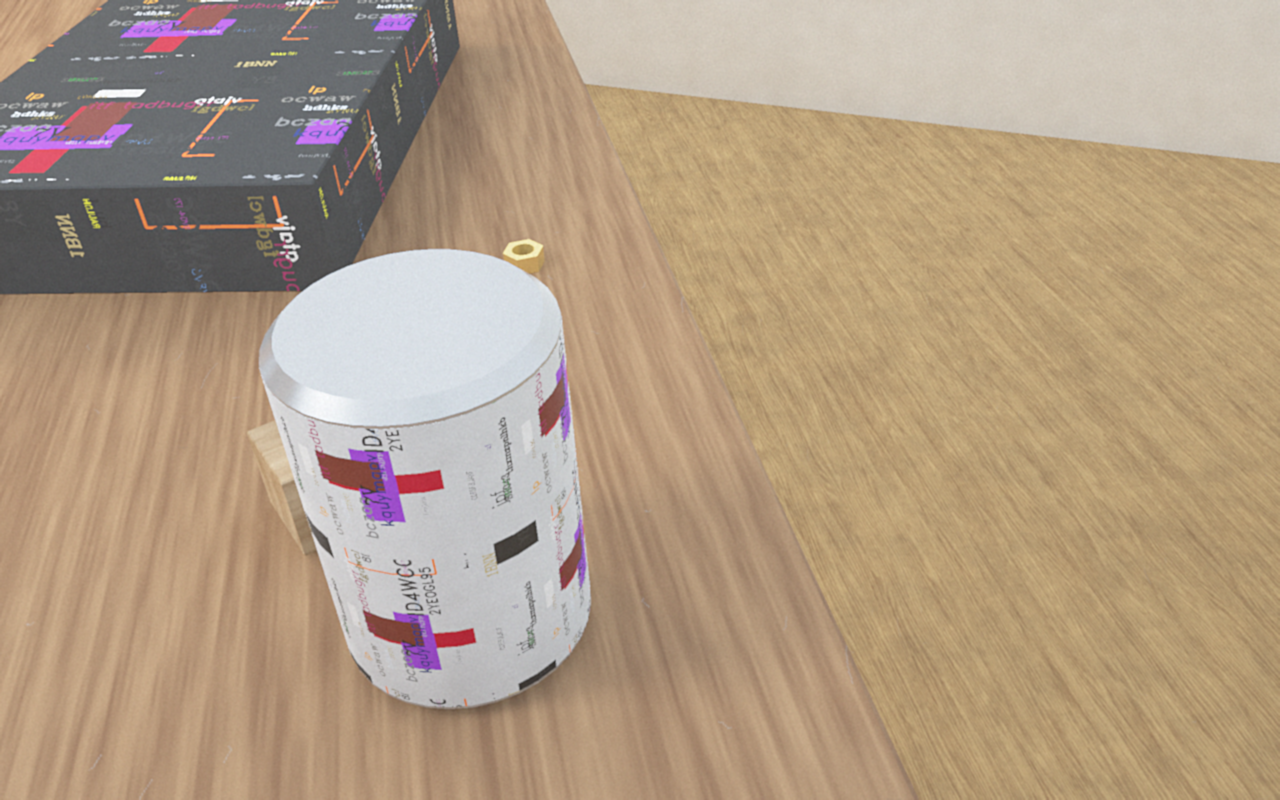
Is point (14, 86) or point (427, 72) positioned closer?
point (14, 86)

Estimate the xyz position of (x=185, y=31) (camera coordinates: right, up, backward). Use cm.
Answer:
(-25.5, 20.7, -61.3)

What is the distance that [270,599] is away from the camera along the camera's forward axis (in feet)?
1.131

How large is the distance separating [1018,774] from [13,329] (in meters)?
1.197

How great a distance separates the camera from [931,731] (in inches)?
53.28

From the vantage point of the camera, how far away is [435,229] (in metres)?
0.530

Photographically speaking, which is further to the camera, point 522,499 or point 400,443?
point 522,499

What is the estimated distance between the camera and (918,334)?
2024 millimetres

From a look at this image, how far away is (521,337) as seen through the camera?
0.850ft

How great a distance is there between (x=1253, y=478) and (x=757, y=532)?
1606 mm

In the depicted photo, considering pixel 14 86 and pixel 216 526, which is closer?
pixel 216 526

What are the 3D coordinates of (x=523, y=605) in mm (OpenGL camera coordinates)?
(-31, -54, -289)

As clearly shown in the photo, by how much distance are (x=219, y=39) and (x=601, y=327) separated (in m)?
0.308

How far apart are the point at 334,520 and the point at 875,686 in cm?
125.1

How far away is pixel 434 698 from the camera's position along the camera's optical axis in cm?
30.2

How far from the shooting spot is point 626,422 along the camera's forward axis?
0.407 meters

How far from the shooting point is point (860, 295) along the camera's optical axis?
2.136 metres
